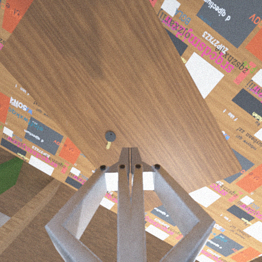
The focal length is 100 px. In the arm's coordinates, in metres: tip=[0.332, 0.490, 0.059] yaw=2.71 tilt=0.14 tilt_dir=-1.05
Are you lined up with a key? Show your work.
Key: pixel (109, 138)
Spot straight below the gripper: (135, 130)
Offset right in the image ~ -0.054 m
Offset up in the image ~ -0.019 m
Image right, in the arm's axes = (cos(yaw), sin(yaw)) = (cos(2.71), sin(2.71)) = (-0.908, 0.418)
Image up, in the arm's axes = (-sin(yaw), cos(yaw)) = (-0.418, -0.908)
Move = offset right * image right + offset up * image up = -0.054 * (-0.908, 0.418) + (-0.019) * (-0.418, -0.908) = (0.057, -0.005) m
Goal = tip + move = (0.332, 0.490) + (0.057, -0.005) = (0.389, 0.485) m
Distance to move = sqrt(0.057**2 + (-0.005)**2) = 0.057 m
Lined up (within 0.02 m)? 0.057 >= 0.02, so no
